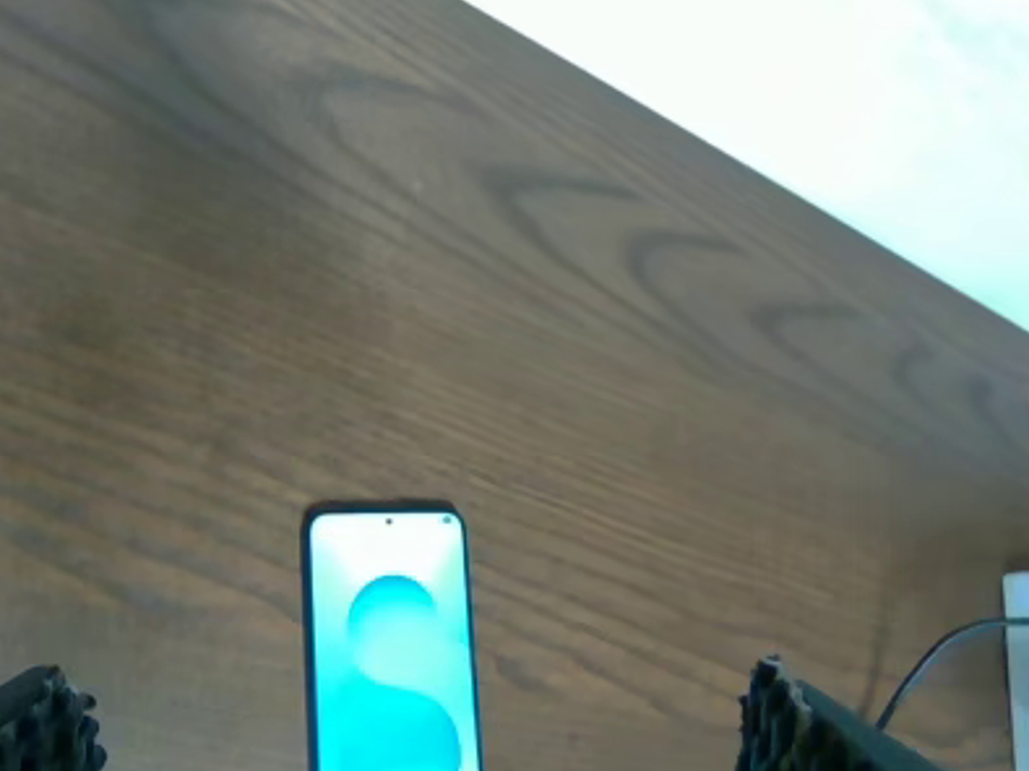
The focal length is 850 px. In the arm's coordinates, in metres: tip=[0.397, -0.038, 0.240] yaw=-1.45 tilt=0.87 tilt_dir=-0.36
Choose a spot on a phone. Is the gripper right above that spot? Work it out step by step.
Phone: at (384, 550)
Spot straight below the gripper: (88, 688)
Offset right in the picture ≈ 0.110 m
Offset up in the picture ≈ 0.057 m
Picture right, in the arm's axes = (cos(yaw), sin(yaw)) = (cos(-1.45), sin(-1.45)) = (0.121, -0.993)
Picture up, in the arm's axes = (-sin(yaw), cos(yaw)) = (0.993, 0.121)
Move = offset right × picture right + offset up × picture up = 0.110 × (0.121, -0.993) + 0.057 × (0.993, 0.121) = (0.070, -0.102) m
Goal = tip + move = (0.397, -0.038) + (0.070, -0.102) = (0.467, -0.140) m
Distance to move = √(0.070² + (-0.102)²) = 0.124 m
Lined up (within 0.02 m)? 0.124 ≥ 0.02, so no
